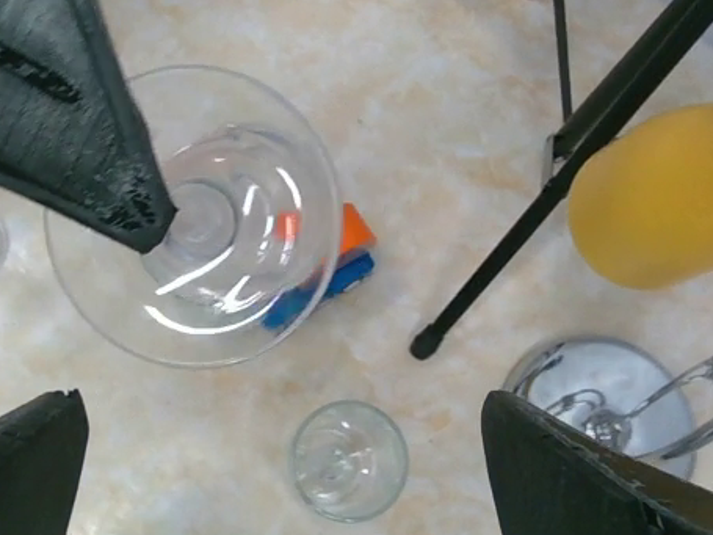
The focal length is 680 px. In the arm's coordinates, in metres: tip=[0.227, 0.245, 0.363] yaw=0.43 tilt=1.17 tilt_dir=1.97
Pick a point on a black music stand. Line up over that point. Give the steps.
Black music stand: at (640, 83)
Going straight down, the gripper lands at: (248, 488)
Error right in the picture ≈ 0.201 m
Error up in the picture ≈ 0.199 m
Picture right, in the arm's axes = (cos(yaw), sin(yaw)) = (cos(0.43), sin(0.43)) = (0.909, 0.417)
Picture up, in the arm's axes = (-sin(yaw), cos(yaw)) = (-0.417, 0.909)
Move = error right × picture right + error up × picture up = 0.201 × (0.909, 0.417) + 0.199 × (-0.417, 0.909) = (0.100, 0.265) m
Target = tip + move = (0.227, 0.245) + (0.100, 0.265) = (0.327, 0.510) m
Length of the move = √(0.100² + 0.265²) = 0.283 m
Lined up before moving (within 0.02 m)? 0.283 ≥ 0.02, so no
